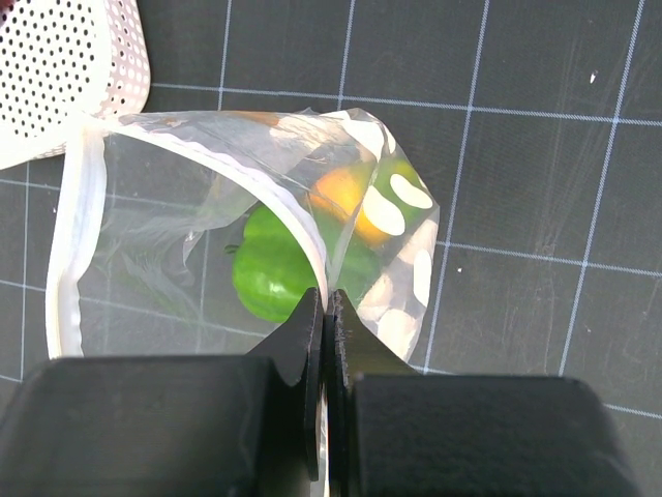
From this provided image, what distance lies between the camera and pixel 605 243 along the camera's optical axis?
305 mm

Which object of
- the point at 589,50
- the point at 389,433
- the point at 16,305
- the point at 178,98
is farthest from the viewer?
the point at 16,305

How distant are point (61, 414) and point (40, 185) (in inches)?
18.68

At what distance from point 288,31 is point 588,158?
0.853 ft

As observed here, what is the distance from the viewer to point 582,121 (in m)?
0.30

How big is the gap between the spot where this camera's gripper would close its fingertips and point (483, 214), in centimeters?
21.6

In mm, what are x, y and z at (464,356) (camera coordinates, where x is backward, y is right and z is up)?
(-336, 110, -90)

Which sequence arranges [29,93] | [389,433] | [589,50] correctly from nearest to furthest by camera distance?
[389,433], [589,50], [29,93]

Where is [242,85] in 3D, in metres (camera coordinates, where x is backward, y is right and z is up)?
(-0.353, -0.079, 0.142)

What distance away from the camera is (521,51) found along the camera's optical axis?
304mm

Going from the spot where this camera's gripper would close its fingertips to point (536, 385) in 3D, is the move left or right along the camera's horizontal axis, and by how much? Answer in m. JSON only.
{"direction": "right", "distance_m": 0.020}

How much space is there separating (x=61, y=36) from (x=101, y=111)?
145mm

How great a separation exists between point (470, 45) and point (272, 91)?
0.538 ft

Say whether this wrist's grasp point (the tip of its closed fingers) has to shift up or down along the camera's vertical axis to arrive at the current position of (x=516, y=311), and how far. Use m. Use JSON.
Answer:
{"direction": "down", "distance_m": 0.033}

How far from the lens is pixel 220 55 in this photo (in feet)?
1.16

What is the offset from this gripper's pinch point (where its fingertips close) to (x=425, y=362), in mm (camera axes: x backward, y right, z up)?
(-194, 82, -79)

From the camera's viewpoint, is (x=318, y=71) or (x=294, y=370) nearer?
(x=294, y=370)

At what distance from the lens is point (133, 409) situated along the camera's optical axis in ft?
0.10

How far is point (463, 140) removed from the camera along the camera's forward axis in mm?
319

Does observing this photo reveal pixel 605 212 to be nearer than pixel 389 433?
No

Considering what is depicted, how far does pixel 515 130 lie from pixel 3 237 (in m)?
0.51

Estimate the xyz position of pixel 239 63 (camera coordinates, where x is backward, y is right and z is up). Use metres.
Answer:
(-0.352, -0.081, 0.161)

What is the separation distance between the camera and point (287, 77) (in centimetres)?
34.4

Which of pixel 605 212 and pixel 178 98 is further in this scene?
pixel 178 98

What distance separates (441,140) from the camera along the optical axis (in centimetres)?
32.3

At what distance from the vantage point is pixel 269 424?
0.132ft

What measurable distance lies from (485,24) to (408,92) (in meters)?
0.07
